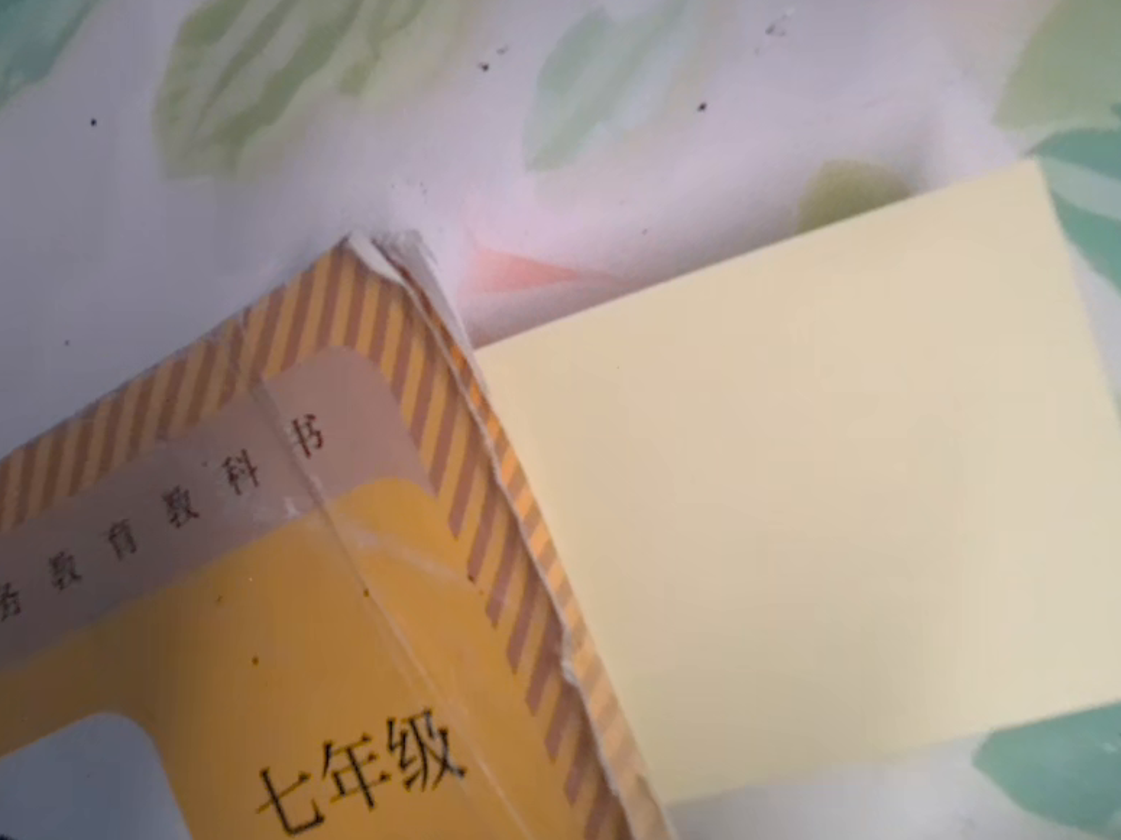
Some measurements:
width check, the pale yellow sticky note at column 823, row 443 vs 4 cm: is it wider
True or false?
True.
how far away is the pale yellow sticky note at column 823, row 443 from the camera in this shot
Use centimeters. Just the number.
10.9
